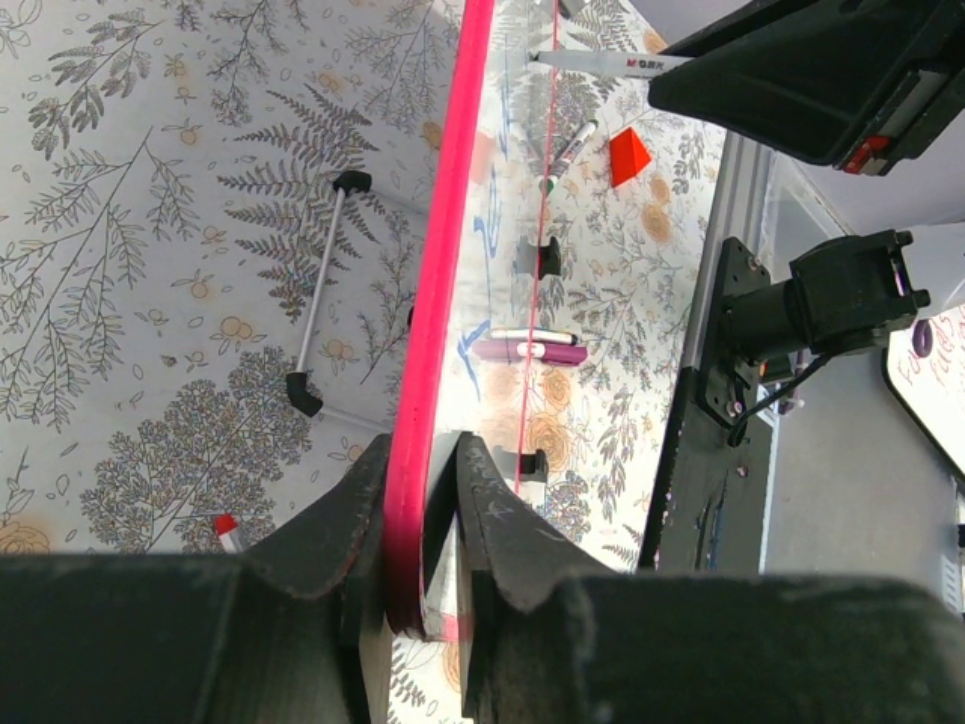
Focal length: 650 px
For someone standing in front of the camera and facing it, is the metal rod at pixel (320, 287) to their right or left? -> right
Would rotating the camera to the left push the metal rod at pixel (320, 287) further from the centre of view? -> no
